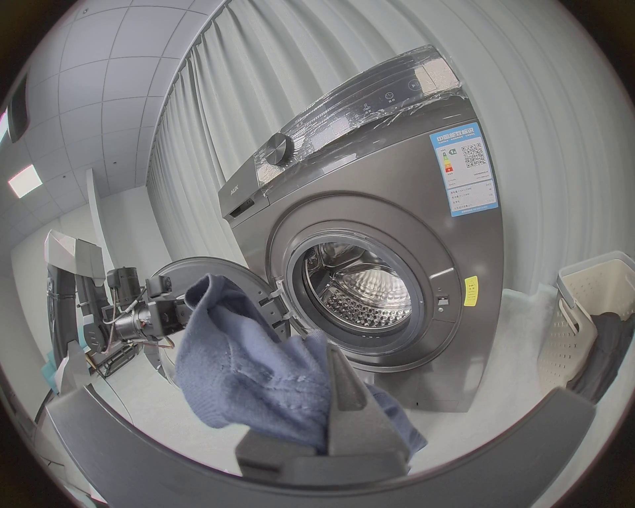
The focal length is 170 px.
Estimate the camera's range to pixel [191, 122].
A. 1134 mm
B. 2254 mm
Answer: A
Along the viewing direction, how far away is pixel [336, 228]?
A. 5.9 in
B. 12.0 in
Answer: B
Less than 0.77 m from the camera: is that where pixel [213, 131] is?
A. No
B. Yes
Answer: A
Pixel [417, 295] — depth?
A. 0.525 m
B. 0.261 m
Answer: B
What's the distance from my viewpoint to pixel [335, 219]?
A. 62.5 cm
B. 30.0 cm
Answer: B
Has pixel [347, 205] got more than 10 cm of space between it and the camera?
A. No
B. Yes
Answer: B
